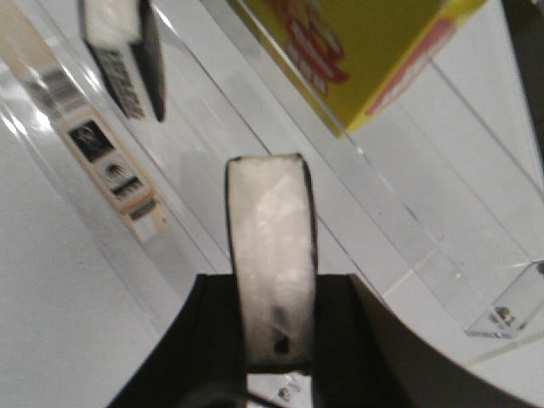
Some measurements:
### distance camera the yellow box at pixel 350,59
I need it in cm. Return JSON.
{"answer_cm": 14.6}

